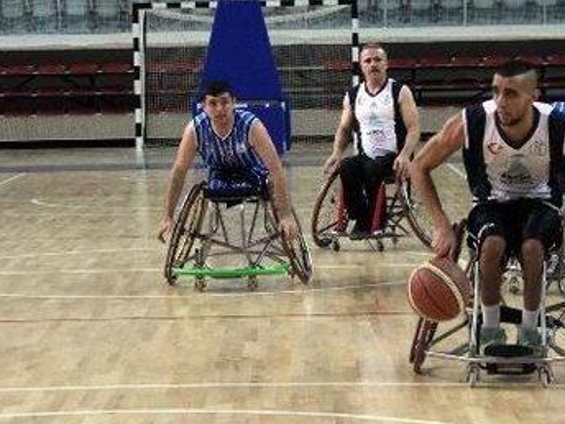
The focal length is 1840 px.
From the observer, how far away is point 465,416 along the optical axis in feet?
23.6

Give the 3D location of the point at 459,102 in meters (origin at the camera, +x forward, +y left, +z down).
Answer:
(25.00, -2.41, -1.49)

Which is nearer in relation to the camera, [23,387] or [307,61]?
[23,387]

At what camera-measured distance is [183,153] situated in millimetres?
10971

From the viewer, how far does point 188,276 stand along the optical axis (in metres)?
12.0

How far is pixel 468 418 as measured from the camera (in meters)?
7.16

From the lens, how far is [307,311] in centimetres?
1026

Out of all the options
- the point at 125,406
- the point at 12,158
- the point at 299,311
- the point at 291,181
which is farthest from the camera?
the point at 12,158

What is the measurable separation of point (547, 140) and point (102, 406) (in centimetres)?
221

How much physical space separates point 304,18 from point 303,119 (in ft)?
4.32

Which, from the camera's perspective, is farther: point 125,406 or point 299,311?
point 299,311

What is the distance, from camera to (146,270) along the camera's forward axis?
1226 centimetres

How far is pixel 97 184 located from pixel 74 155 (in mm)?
4573

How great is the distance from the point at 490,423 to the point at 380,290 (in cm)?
405

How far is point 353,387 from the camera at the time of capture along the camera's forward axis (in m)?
7.92

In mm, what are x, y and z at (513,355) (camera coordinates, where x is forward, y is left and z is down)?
(7925, -995, 620)

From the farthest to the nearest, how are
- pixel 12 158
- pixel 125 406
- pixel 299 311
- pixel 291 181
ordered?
pixel 12 158
pixel 291 181
pixel 299 311
pixel 125 406

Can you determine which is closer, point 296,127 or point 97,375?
point 97,375

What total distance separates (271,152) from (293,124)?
447 inches

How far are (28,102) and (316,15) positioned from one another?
18.1 feet

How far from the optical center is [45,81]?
83.6ft

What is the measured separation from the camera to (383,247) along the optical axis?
43.9 feet

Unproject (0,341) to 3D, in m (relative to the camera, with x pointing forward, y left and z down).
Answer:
(9.46, 1.43, 0.66)
